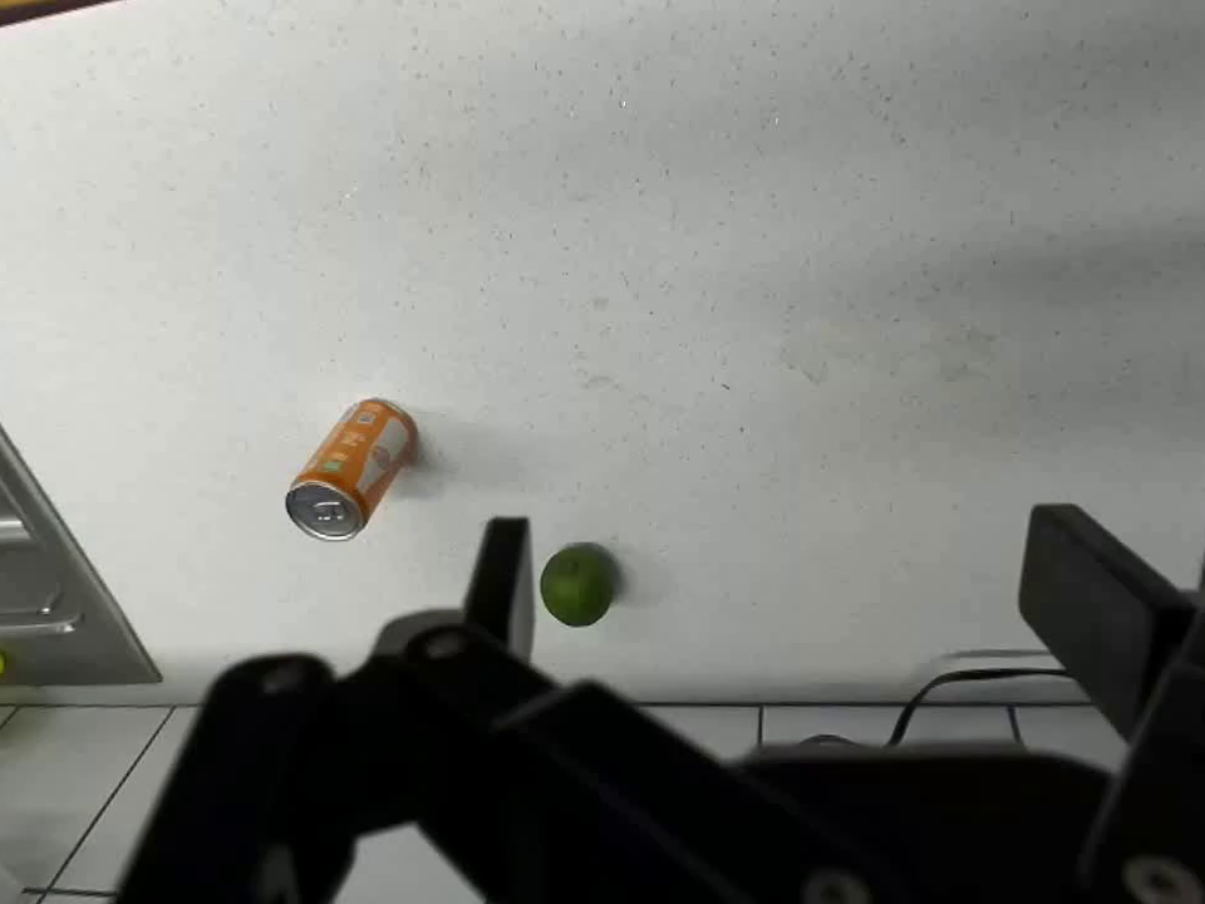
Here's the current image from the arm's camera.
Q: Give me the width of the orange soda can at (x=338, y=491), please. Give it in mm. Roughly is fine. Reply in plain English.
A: Edge to edge, the orange soda can at (x=338, y=491) spans 54 millimetres.
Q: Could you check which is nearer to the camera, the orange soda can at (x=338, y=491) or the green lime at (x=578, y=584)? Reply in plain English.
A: Of the orange soda can at (x=338, y=491) and the green lime at (x=578, y=584), the camera is closer to the orange soda can.
